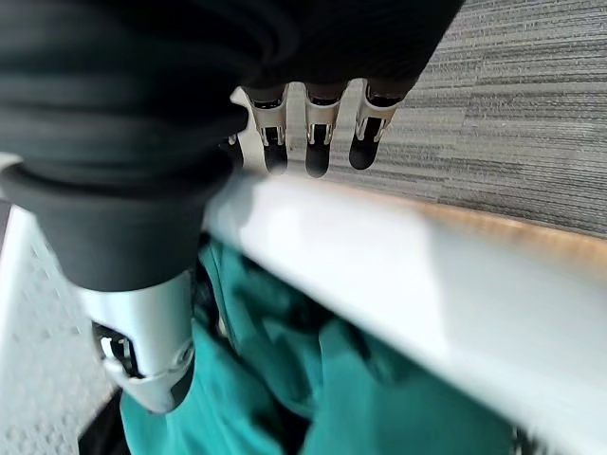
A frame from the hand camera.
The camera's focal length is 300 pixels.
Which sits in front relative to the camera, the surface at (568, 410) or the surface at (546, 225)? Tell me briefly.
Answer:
The surface at (568, 410) is closest.
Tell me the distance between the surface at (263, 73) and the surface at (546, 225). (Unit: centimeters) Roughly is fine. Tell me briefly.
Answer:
~53 centimeters
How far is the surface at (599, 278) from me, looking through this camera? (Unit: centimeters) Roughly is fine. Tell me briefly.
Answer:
Looks like 8 centimeters.
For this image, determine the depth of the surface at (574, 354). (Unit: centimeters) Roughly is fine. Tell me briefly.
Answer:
Roughly 8 centimeters.
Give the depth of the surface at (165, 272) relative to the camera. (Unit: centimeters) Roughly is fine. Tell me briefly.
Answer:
I'd estimate 7 centimeters.
